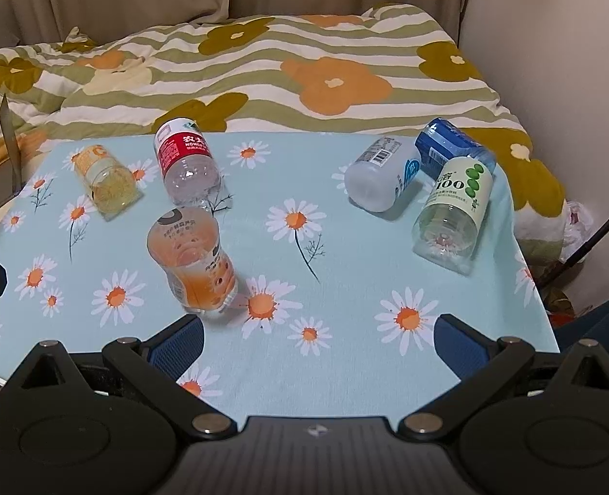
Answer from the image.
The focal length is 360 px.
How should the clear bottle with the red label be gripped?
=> Gently around its middle, without crushing it.
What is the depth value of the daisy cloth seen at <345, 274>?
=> Around 0.338 metres.
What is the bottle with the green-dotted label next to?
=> It is next to a blue can-like container.
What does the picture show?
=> A black gripper reaches over a light blue daisy-print cloth with several bottles and other containers on it, in front of a flowery striped bedspread.
